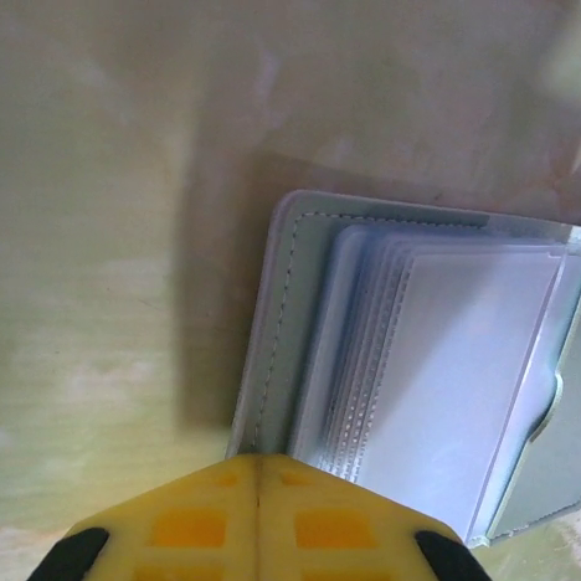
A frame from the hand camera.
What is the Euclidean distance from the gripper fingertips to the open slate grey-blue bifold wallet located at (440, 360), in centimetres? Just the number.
4.1
